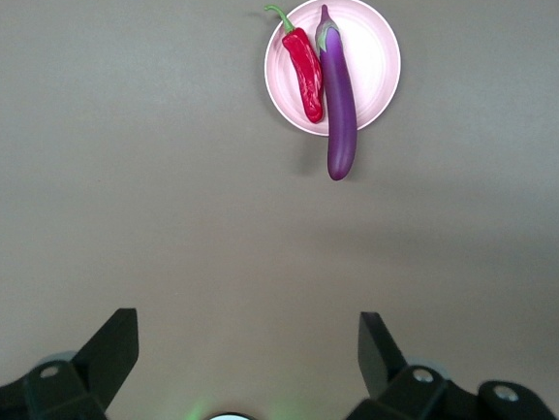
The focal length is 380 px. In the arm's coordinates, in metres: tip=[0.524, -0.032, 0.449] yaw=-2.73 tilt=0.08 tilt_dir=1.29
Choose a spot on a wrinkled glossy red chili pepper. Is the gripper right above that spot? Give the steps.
Wrinkled glossy red chili pepper: at (304, 60)
Going straight down, the gripper lands at: (279, 188)
Offset right in the image: about 0.041 m
Offset up in the image: about 0.191 m
Image right, in the arm's axes = (cos(yaw), sin(yaw)) = (cos(-2.73), sin(-2.73)) = (-0.916, -0.400)
Image up, in the arm's axes = (-sin(yaw), cos(yaw)) = (0.400, -0.916)
Move = offset right * image right + offset up * image up = 0.041 * (-0.916, -0.400) + 0.191 * (0.400, -0.916) = (0.039, -0.191) m
Goal = tip + move = (0.524, -0.032) + (0.039, -0.191) = (0.563, -0.223) m
Length of the move = sqrt(0.039^2 + (-0.191)^2) = 0.195 m
Lined up (within 0.02 m)? 0.195 >= 0.02, so no
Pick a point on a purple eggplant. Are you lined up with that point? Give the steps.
Purple eggplant: at (337, 80)
Going straight down, the gripper lands at: (279, 188)
Offset right in the image: about 0.085 m
Offset up in the image: about 0.160 m
Image right, in the arm's axes = (cos(yaw), sin(yaw)) = (cos(-2.73), sin(-2.73)) = (-0.916, -0.400)
Image up, in the arm's axes = (-sin(yaw), cos(yaw)) = (0.400, -0.916)
Move = offset right * image right + offset up * image up = 0.085 * (-0.916, -0.400) + 0.160 * (0.400, -0.916) = (-0.014, -0.181) m
Goal = tip + move = (0.524, -0.032) + (-0.014, -0.181) = (0.510, -0.213) m
Length of the move = sqrt((-0.014)^2 + (-0.181)^2) = 0.182 m
Lined up (within 0.02 m)? 0.182 >= 0.02, so no
